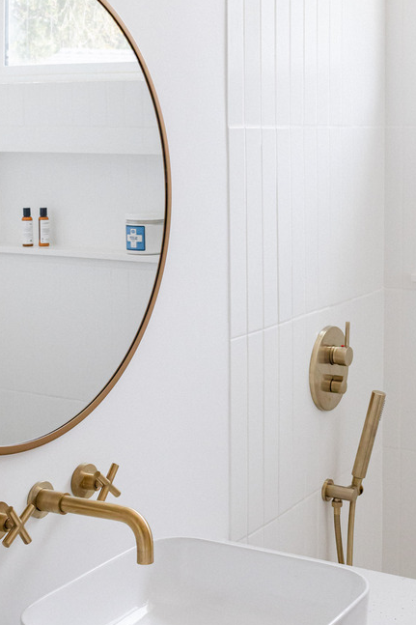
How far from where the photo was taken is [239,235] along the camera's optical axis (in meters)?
1.81

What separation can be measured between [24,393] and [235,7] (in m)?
0.83

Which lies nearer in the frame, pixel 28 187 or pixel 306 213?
pixel 28 187

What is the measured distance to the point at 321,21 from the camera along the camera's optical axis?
206cm

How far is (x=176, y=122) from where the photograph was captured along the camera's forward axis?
160cm

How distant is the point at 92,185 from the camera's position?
139 centimetres

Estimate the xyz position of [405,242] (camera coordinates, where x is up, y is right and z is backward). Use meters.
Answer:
(0.17, 0.50, -2.43)

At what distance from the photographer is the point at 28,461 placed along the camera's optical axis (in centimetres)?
135

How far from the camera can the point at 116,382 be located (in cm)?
150

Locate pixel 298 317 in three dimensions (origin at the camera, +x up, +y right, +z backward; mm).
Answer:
(-10, 189, -2053)

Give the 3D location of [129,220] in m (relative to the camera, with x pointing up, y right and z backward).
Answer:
(0.14, -0.12, -1.47)

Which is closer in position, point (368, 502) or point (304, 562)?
point (304, 562)

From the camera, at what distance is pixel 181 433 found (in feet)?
5.55

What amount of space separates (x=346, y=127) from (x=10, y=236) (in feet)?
3.76

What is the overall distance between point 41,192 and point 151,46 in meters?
0.36

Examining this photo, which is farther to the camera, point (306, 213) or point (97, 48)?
point (306, 213)

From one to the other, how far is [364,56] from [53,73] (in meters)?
1.17

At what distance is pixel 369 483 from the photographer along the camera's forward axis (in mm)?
2485

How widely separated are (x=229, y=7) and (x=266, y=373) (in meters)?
0.70

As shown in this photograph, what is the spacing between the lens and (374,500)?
2.53 meters

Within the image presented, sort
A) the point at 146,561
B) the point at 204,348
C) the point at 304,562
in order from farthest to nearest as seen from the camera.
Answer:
the point at 204,348 > the point at 304,562 > the point at 146,561

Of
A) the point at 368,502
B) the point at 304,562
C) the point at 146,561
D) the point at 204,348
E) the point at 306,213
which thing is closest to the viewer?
the point at 146,561

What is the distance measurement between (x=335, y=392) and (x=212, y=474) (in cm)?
46
